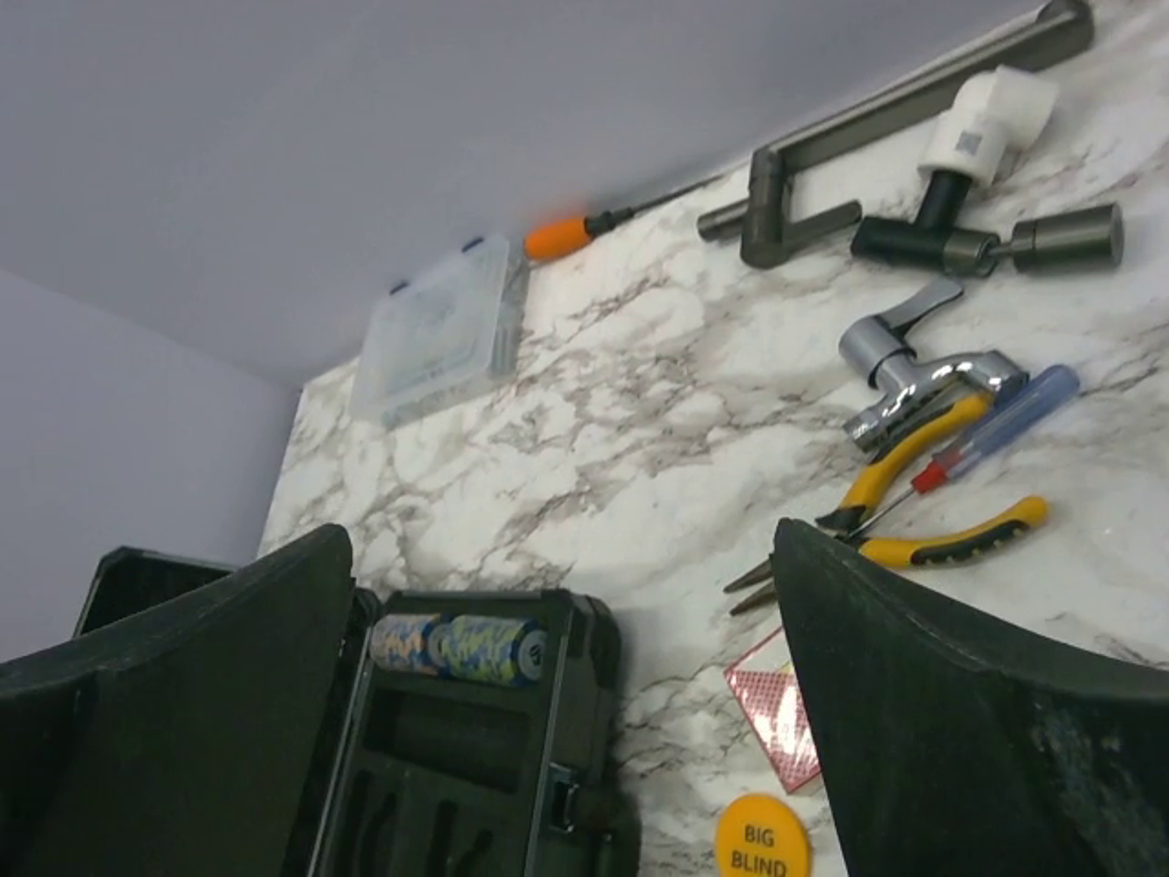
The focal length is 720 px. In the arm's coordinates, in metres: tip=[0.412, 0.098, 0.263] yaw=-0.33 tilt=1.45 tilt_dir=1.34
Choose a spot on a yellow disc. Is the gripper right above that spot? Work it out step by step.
Yellow disc: pixel (760, 839)
Where the gripper would land: (951, 707)
Error right in the picture ≈ -0.100 m
Error up in the picture ≈ -0.047 m
Picture right, in the arm's axes = (cos(yaw), sin(yaw)) = (cos(-0.33), sin(-0.33)) = (0.946, -0.324)
Picture up, in the arm's axes = (-sin(yaw), cos(yaw)) = (0.324, 0.946)
Move = error right × picture right + error up × picture up = -0.100 × (0.946, -0.324) + (-0.047) × (0.324, 0.946) = (-0.110, -0.012) m
Goal = tip + move = (0.412, 0.098) + (-0.110, -0.012) = (0.302, 0.086) m
Length of the move = √((-0.110)² + (-0.012)²) = 0.111 m
Lined up (within 0.02 m)? 0.111 ≥ 0.02, so no
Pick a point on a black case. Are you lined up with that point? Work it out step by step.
Black case: pixel (441, 777)
Where the gripper would land: (951, 707)
Error right in the picture ≈ -0.272 m
Error up in the picture ≈ -0.011 m
Picture right, in the arm's axes = (cos(yaw), sin(yaw)) = (cos(-0.33), sin(-0.33)) = (0.946, -0.324)
Picture up, in the arm's axes = (-sin(yaw), cos(yaw)) = (0.324, 0.946)
Move = error right × picture right + error up × picture up = -0.272 × (0.946, -0.324) + (-0.011) × (0.324, 0.946) = (-0.261, 0.078) m
Goal = tip + move = (0.412, 0.098) + (-0.261, 0.078) = (0.151, 0.176) m
Length of the move = √((-0.261)² + 0.078²) = 0.272 m
Lined up (within 0.02 m)? 0.272 ≥ 0.02, so no
